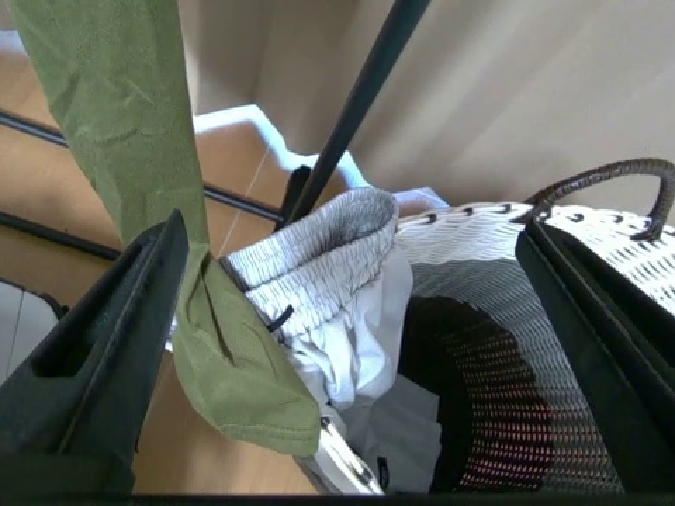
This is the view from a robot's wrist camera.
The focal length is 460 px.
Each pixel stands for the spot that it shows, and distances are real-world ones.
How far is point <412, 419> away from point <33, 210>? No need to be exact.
A straight line from point <412, 419> to point <33, 210> would be 66 centimeters long.
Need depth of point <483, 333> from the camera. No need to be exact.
In camera coordinates, point <483, 333> has a depth of 76 centimeters.
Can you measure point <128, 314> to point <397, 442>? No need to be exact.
The distance of point <128, 314> from point <397, 442> is about 68 centimeters.
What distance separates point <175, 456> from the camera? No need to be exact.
The camera sees point <175, 456> at a depth of 65 centimeters.
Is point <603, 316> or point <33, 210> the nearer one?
Between point <603, 316> and point <33, 210>, the one more in the foreground is point <603, 316>.
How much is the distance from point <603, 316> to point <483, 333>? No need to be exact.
The segment joining point <603, 316> and point <483, 333> has a length of 66 centimeters.
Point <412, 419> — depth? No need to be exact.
Point <412, 419> appears at a camera distance of 73 centimeters.
